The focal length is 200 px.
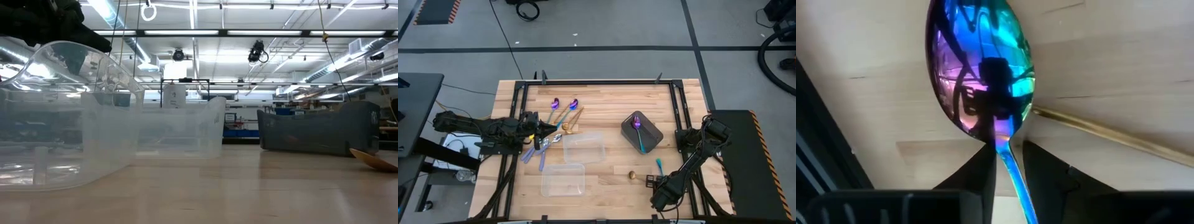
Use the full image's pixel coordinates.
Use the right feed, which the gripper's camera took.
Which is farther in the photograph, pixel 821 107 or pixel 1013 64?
pixel 821 107

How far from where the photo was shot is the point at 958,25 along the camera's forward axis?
7.5 cm

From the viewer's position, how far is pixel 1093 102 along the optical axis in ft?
0.30

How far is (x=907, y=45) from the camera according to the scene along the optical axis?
3.78 inches

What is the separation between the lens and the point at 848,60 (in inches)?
4.17

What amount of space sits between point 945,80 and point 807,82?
9.2 cm

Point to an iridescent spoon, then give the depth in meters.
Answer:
(979, 68), 0.079 meters

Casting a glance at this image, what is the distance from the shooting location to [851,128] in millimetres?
128

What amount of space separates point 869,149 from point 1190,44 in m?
0.17

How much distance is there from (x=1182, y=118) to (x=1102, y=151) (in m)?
0.04

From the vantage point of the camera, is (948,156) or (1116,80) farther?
(948,156)

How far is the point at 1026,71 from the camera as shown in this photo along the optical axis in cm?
7.9

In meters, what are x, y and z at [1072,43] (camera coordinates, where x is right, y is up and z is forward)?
(0.032, 0.028, 0.082)

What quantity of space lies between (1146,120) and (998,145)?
0.223 ft

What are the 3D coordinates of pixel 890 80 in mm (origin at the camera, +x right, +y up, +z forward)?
(-55, 17, 106)

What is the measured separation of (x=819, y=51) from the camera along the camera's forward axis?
10.7 cm

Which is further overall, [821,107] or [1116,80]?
[821,107]

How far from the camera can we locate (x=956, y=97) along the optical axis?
85 mm
